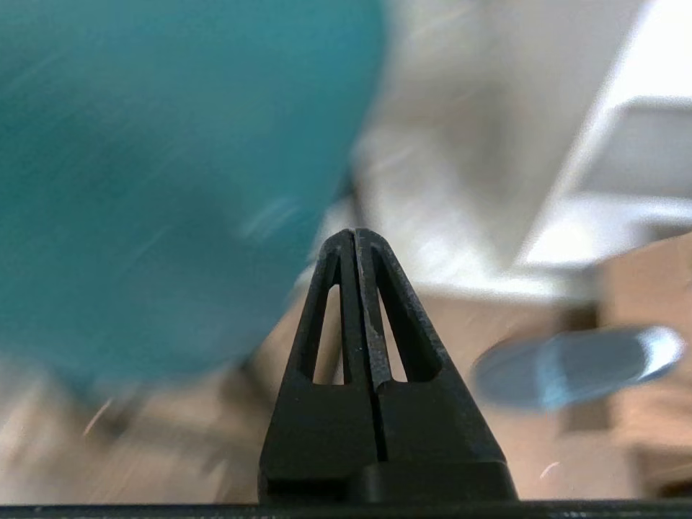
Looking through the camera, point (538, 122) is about 83.1 cm away.
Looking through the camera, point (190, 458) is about 74.9 cm away.
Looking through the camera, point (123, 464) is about 74.8 cm away.
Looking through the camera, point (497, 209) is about 99.2 cm away.
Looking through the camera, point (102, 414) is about 79.2 cm away.
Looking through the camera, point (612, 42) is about 53.4 cm away.
